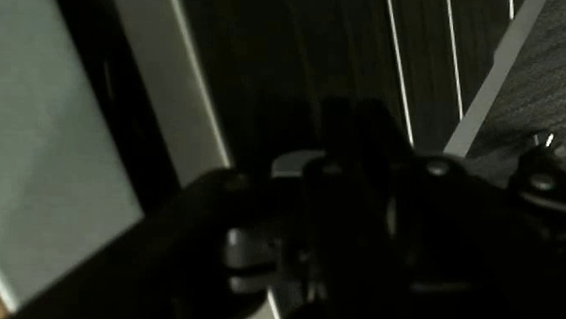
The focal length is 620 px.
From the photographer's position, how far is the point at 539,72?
110.2 cm

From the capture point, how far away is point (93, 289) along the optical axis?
9.2 cm

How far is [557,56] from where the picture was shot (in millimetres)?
1072

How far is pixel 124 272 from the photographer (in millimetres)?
96

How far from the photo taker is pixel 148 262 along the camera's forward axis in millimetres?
98
